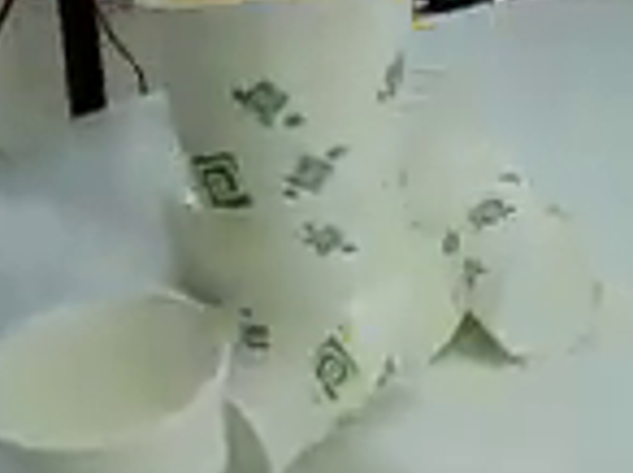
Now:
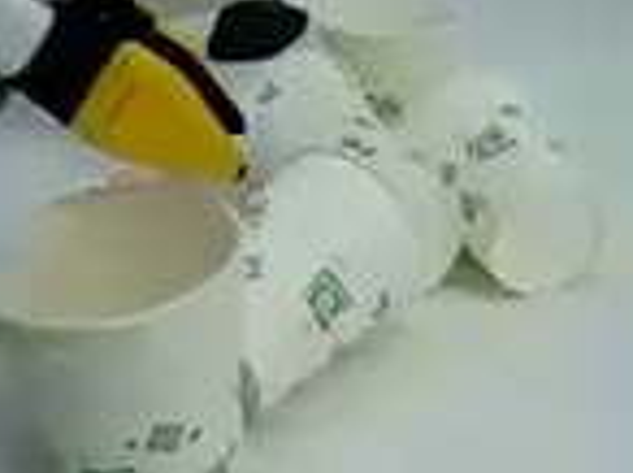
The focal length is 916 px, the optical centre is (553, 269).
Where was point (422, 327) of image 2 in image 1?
[426, 393]
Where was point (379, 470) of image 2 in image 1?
out of view
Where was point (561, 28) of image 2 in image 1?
[559, 87]
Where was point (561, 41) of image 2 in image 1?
[560, 100]
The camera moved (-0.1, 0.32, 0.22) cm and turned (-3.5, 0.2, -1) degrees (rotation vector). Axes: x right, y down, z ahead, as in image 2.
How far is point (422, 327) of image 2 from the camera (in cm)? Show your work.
In image 1: (426, 393)
Lens distortion: small
Without the rotation = (426, 393) rotated by (3.5, -0.2, 1) degrees = (422, 334)
Disparity in y = 334 − 327 = 7 px, too small to triangulate
Estimated depth ≈ 34.8 cm
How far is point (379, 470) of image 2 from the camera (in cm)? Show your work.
In image 1: out of view, so can't triangulate
Estimated depth ≈ 27.8 cm
